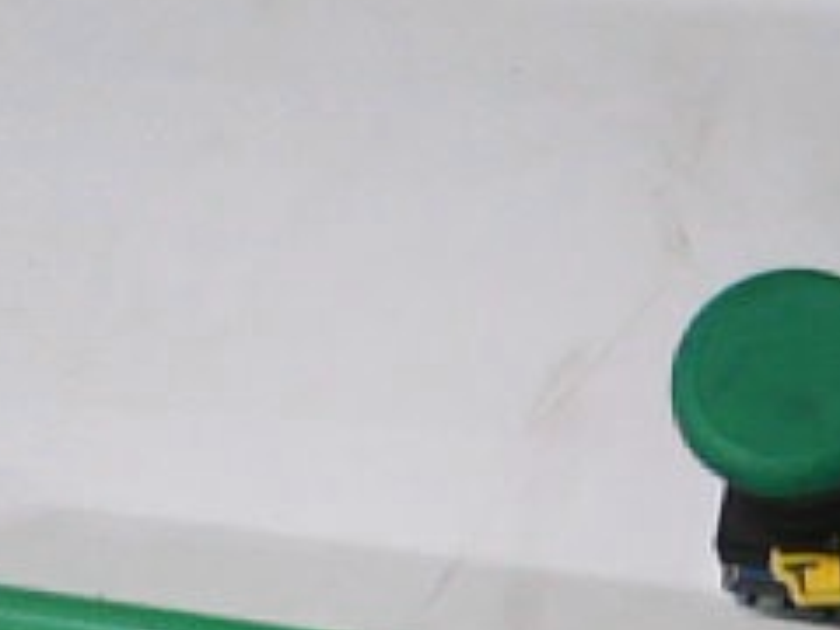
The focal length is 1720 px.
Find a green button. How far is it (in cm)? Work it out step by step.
Pixel: (792, 376)
Endpoints: (791, 271), (791, 495)
Size in pixels = 495 − 271 = 224 px
Physical size ≈ 3.7 cm
Distance = focal length × physical size / size in pixels = 1720 × 3.7 / 224 = 28.4 cm
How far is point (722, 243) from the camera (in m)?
0.370
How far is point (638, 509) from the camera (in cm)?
35.0
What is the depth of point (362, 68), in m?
0.404
